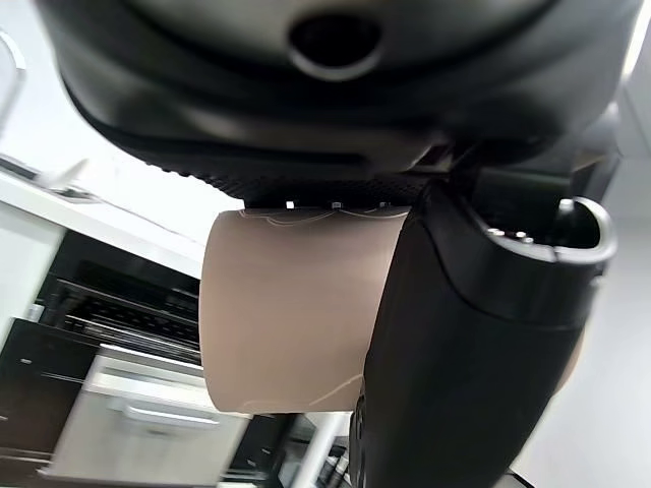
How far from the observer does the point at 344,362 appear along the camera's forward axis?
0.307 ft

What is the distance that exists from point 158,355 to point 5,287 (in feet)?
1.21

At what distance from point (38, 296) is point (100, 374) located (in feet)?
0.94

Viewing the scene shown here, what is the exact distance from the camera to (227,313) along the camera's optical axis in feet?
0.31

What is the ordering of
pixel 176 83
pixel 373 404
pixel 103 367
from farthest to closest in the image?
pixel 103 367 > pixel 373 404 > pixel 176 83

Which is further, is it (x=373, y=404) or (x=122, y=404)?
(x=122, y=404)

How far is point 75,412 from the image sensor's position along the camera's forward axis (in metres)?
0.48

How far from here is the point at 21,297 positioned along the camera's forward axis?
608mm

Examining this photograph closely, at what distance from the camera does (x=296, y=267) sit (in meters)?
0.10

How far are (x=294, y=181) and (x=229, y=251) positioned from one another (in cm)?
3.1

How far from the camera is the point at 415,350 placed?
0.06 meters

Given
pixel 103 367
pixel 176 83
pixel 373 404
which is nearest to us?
pixel 176 83

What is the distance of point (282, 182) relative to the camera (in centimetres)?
8.5

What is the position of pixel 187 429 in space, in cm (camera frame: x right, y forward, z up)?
(-28.3, 57.0, -31.9)

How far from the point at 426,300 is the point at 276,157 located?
40mm

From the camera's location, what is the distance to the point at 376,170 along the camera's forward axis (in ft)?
0.20

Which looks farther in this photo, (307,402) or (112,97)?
(307,402)

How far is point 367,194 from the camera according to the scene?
9.3 centimetres

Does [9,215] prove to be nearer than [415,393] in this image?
No

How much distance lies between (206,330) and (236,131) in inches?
2.54

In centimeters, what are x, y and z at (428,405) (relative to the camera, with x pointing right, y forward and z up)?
(1.8, 6.4, -3.1)

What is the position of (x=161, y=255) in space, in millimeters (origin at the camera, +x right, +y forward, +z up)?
(-397, 682, 4)
